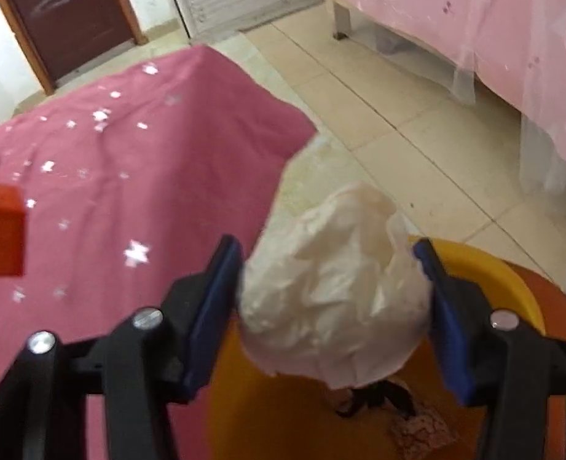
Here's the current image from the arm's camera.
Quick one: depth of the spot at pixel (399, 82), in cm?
138.1

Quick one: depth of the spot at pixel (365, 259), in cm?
8.8

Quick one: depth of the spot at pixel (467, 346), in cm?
7.1

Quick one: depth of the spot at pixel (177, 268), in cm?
17.8

